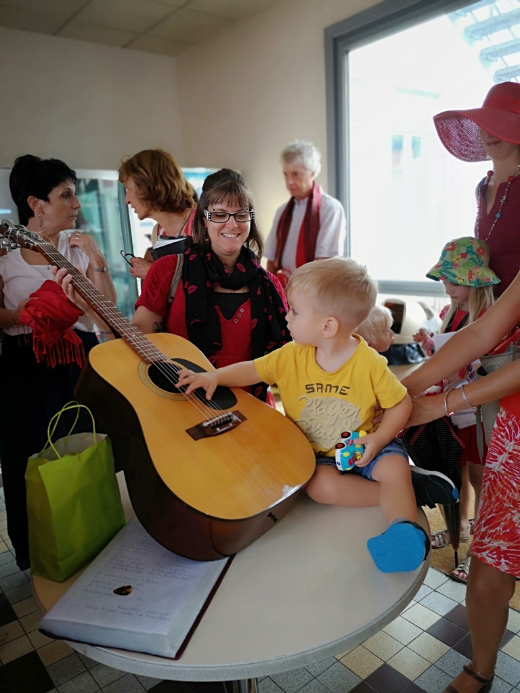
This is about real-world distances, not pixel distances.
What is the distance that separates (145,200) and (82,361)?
615mm

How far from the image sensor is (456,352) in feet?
4.14

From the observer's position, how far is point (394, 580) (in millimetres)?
853

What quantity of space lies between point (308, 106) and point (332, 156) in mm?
486

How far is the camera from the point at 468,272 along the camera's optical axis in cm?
175

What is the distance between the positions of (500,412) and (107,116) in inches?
190

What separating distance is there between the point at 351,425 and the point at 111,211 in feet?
13.4

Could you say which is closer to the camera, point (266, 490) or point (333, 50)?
point (266, 490)

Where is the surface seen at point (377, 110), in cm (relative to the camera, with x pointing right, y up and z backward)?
(86, 174, -386)

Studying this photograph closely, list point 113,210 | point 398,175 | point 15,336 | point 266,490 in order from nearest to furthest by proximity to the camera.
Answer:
point 266,490
point 15,336
point 398,175
point 113,210

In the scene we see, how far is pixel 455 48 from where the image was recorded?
10.9 feet

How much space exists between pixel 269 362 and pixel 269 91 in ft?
12.9

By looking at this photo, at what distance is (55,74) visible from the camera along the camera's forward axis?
4.60 m

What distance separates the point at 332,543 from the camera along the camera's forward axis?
0.94 m

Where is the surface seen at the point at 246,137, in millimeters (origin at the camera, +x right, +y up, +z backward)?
(-121, 1913, -4785)

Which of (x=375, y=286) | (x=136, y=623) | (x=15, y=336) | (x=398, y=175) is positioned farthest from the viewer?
(x=398, y=175)

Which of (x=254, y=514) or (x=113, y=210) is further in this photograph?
(x=113, y=210)

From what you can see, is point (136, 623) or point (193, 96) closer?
point (136, 623)

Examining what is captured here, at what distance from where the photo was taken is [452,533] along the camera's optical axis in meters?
1.72

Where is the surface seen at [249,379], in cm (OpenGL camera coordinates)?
(-2, -8, -122)

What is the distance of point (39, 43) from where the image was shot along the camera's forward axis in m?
4.49

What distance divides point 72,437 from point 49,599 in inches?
12.4

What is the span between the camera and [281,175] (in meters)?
4.53
